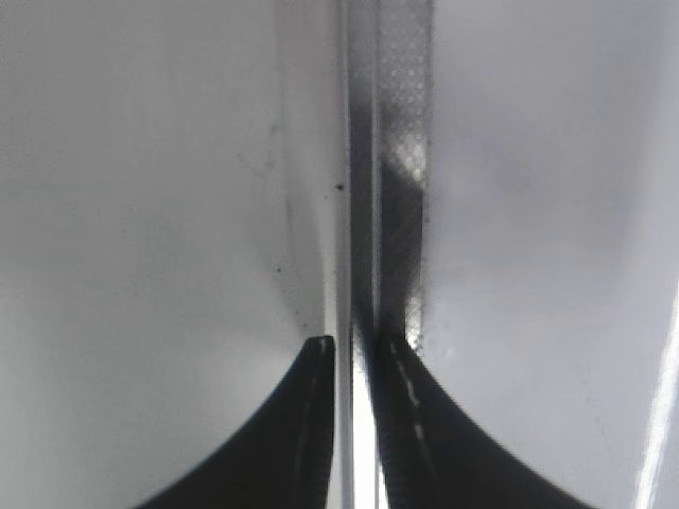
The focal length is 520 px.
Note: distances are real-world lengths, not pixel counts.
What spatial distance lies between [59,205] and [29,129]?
0.054 feet

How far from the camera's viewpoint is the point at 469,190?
0.360 feet

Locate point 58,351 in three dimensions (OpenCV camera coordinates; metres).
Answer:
(-0.067, 0.027, 0.126)

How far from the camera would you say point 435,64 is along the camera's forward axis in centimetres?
10.0

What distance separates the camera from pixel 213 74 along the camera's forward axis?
0.101m

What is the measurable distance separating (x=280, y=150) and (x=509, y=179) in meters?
0.048

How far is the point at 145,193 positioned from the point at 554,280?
0.092 metres

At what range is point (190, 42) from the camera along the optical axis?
0.100 m

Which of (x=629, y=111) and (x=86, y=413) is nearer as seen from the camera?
(x=629, y=111)

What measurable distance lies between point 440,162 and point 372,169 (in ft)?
0.046

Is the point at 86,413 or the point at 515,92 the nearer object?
the point at 515,92

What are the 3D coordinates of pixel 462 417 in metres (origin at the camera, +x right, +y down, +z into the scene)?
(0.019, 0.029, 0.083)

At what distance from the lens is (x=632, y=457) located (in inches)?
5.59

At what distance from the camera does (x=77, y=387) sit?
13.0 cm

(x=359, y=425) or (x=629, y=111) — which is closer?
(x=629, y=111)

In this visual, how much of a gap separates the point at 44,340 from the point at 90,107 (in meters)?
0.058

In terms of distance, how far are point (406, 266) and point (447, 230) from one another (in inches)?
0.47

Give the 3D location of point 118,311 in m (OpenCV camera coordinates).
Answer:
(-0.052, 0.017, 0.123)

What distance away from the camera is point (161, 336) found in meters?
0.126

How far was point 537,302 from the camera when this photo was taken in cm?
12.1

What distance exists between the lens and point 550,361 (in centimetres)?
12.8
